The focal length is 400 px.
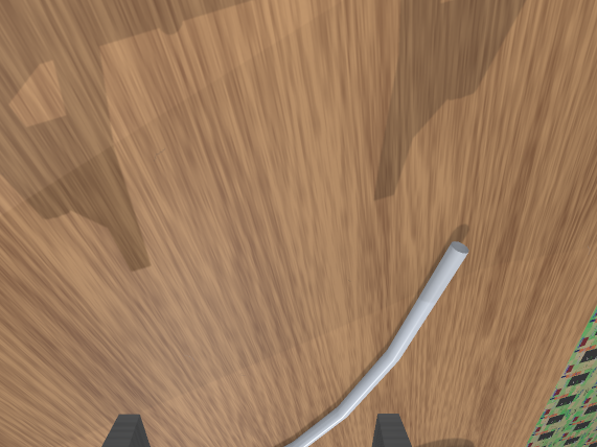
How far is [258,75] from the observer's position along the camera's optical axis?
0.335 feet

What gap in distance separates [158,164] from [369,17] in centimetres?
6.7

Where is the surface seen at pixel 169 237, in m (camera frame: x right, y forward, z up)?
(-0.041, 0.128, -0.005)

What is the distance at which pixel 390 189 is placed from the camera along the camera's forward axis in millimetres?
134

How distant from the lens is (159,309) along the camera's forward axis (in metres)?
0.148

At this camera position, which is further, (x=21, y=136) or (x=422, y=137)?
(x=422, y=137)

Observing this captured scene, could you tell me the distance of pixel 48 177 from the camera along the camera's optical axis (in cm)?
10.7

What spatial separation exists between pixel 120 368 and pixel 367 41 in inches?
6.03

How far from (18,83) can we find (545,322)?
0.789 feet

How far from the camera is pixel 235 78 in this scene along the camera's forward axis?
0.101 m

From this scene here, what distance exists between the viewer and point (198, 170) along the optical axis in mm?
115

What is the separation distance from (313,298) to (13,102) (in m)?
0.116

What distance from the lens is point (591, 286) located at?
0.197 m

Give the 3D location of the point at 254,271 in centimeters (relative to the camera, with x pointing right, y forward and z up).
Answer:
(-1.6, 14.5, -1.7)

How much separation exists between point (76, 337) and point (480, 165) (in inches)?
6.18

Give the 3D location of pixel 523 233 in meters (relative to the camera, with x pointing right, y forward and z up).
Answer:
(0.089, 0.162, -0.004)

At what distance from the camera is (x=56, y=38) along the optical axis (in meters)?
0.088

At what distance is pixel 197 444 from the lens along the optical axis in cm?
21.9

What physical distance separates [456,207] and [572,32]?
0.198 ft
